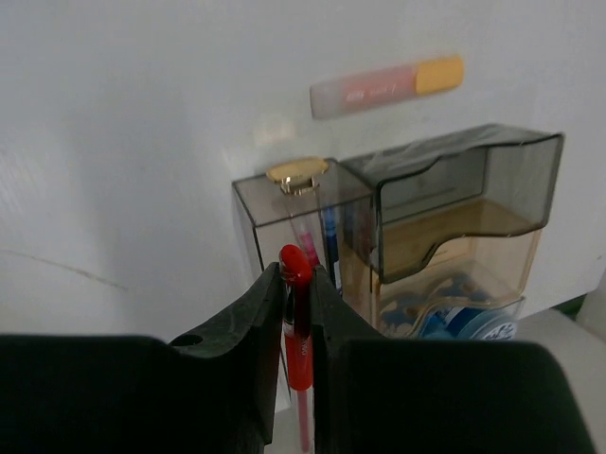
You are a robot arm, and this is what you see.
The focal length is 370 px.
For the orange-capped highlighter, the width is 2.5 cm.
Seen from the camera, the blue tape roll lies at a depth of 34.9 cm.
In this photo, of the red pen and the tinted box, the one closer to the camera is the red pen.
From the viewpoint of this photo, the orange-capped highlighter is 25.5 cm away.
